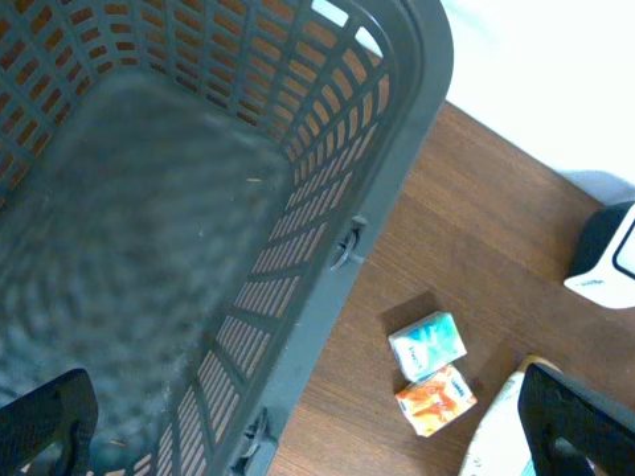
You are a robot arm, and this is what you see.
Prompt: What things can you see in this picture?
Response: A gray plastic basket, two small colorful packages, a white-and-black object, a partly hidden pale item, black gripper fingers and a wooden surface

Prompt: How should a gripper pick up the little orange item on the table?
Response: Pinch it gently by its opposite sides so that it doesn't get crushed.

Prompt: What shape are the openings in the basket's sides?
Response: Narrow slots, mostly rectangular

Prompt: The spot at (629, 251) or the spot at pixel (73, 250): which one is nearer the camera? Tell me briefly.
Response: The closer one is the spot at pixel (73, 250).

